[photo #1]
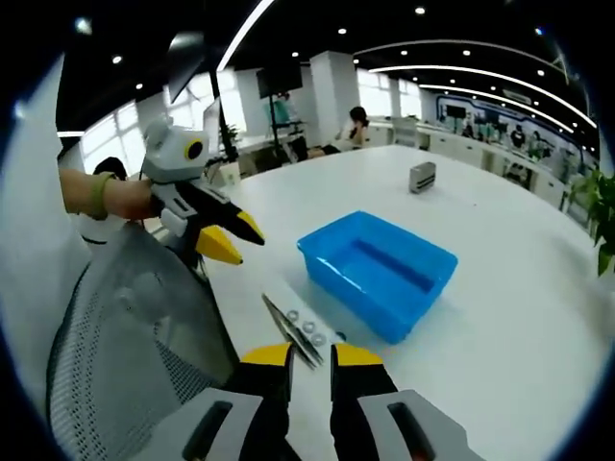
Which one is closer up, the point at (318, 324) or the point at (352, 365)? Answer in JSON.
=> {"result": "point at (352, 365)"}
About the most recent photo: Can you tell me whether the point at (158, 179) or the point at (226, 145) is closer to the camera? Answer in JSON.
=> {"result": "point at (158, 179)"}
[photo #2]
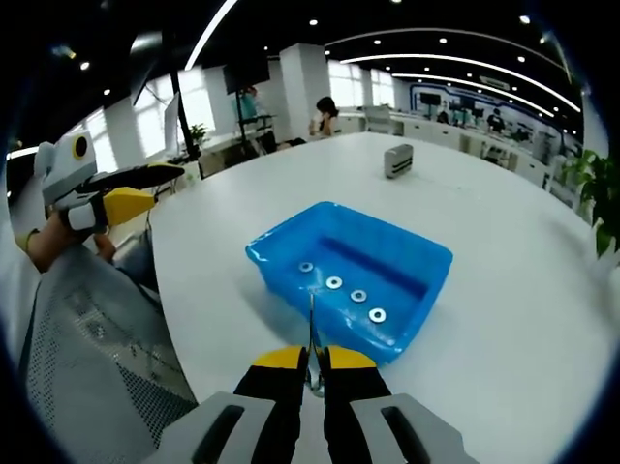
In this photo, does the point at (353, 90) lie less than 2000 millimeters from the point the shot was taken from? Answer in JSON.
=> {"result": false}
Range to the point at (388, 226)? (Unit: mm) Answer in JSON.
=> {"result_mm": 198}
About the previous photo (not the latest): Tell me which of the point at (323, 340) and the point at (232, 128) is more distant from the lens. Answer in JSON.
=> {"result": "point at (232, 128)"}
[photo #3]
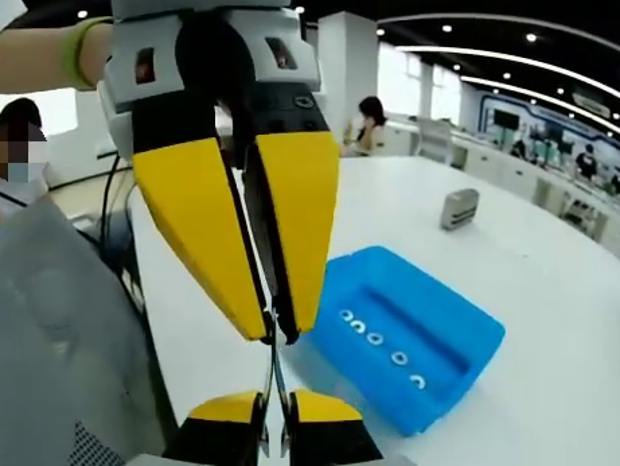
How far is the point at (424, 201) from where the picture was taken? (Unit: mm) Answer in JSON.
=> {"result_mm": 630}
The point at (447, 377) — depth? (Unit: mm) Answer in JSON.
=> {"result_mm": 206}
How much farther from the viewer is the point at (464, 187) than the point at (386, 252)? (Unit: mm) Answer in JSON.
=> {"result_mm": 517}
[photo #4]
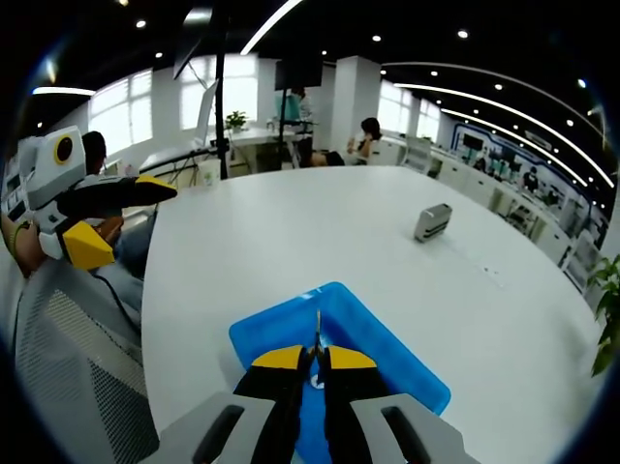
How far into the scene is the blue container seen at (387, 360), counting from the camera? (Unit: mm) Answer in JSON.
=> {"result_mm": 160}
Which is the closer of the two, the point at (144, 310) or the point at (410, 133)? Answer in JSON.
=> {"result": "point at (144, 310)"}
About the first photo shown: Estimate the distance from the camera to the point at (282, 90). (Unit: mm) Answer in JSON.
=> {"result_mm": 1380}
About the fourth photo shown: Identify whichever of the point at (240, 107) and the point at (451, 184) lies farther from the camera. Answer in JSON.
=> {"result": "point at (240, 107)"}
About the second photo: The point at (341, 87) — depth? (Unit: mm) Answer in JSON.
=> {"result_mm": 4228}
